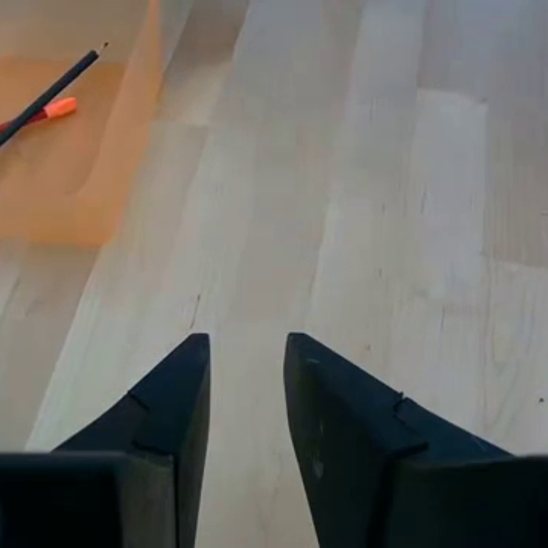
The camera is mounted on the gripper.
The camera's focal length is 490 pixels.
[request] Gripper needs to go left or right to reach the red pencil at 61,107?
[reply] Left
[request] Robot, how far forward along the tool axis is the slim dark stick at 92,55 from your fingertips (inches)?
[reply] ~13.0 in
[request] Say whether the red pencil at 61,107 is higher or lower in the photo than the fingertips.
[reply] Higher
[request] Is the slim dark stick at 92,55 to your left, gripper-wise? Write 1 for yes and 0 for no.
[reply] 1
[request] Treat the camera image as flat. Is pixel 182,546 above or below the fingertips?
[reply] Below
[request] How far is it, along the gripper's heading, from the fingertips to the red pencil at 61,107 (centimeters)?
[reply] ~30.4 cm
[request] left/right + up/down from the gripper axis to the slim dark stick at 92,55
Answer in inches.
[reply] Left 3.9 in / up 3.5 in
